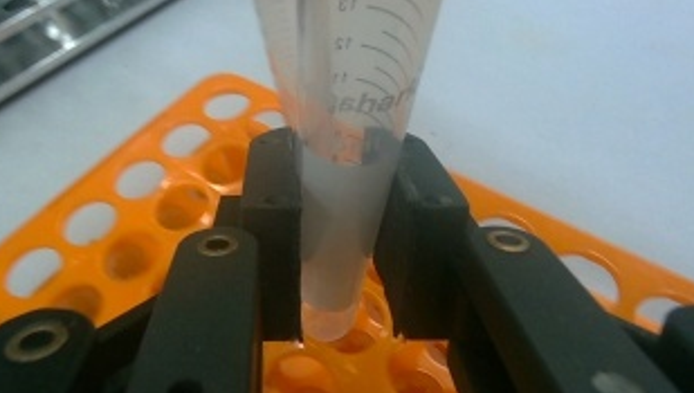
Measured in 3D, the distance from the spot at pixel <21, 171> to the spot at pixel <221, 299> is 228 mm.
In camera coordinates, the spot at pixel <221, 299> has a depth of 62 mm.
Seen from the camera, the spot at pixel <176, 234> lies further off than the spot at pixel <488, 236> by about 72 mm.
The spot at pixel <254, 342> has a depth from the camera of 57 mm.
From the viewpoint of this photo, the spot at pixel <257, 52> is 283 mm away.
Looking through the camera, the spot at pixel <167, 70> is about 275 mm away.
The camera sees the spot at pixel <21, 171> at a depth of 232 mm.
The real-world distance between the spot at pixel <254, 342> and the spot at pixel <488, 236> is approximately 41 mm.
